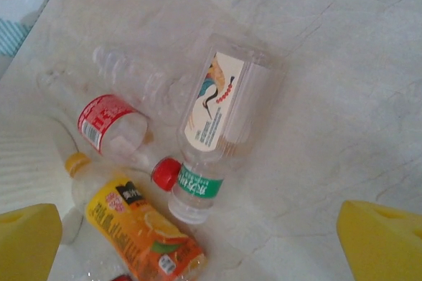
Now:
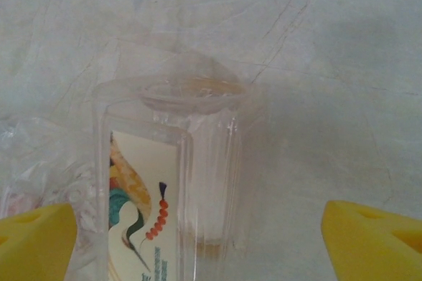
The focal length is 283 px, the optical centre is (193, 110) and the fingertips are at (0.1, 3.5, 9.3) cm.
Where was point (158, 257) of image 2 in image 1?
[218, 112]
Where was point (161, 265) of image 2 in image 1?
[218, 116]
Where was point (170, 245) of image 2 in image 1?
[226, 106]
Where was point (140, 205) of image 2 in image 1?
[218, 86]
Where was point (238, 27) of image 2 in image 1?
[283, 29]
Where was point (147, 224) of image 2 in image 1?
[218, 95]
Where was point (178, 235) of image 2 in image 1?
[232, 101]
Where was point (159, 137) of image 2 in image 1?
[237, 57]
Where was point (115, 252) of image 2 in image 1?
[196, 110]
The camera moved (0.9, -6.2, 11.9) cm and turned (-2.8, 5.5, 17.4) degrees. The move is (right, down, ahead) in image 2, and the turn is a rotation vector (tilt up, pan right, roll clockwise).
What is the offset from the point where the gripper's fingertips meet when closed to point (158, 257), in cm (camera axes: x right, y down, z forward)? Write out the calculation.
Same point in image 1: (218, 112)
Lens distortion: small
Without the rotation = (218, 112) rotated by (2.8, -5.5, -17.4) degrees = (189, 95)
Disparity in y = 95 - 257 = -162 px
Pixels from centre = 95 - 110 = -15 px
Depth = (focal length × move down - pixels from centre × move ahead) / disparity = (283 × (-6.2) - (-15) × 11.9) / (-162) = (-1754.6 - (-178.5)) / (-162) = -1576.1 / (-162) = 9.7 cm
Right of the camera = (x - centre x) × depth / focal length = (158 - 193) × 9.7 / 283 = -1.2 cm
Down from the camera = (y - centre y) × depth / focal length = (257 - 110) × 9.7 / 283 = 5.0 cm
Offset = (right, down, depth) - fingertips = (-1.2, 5.0, 9.7) - (0.1, 3.5, 9.3) = (-1.3, 1.5, 0.4) cm
Between the fingers? maybe
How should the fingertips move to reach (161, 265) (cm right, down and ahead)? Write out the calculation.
Same point in image 1: (218, 116)
Lens distortion: small
Without the rotation = (218, 116) rotated by (2.8, -5.5, -17.4) degrees = (190, 99)
Disparity in y = 99 - 265 = -166 px
Pixels from centre = 99 - 110 = -11 px
Depth = (focal length × move down - pixels from centre × move ahead) / disparity = (283 × (-6.2) - (-11) × 11.9) / (-166) = (-1754.6 - (-130.9)) / (-166) = -1623.7 / (-166) = 9.8 cm
Right of the camera = (x - centre x) × depth / focal length = (161 - 193) × 9.8 / 283 = -1.1 cm
Down from the camera = (y - centre y) × depth / focal length = (265 - 110) × 9.8 / 283 = 5.4 cm
Offset = (right, down, depth) - fingertips = (-1.1, 5.4, 9.8) - (0.1, 3.5, 9.3) = (-1.2, 1.9, 0.5) cm
Between the fingers? no
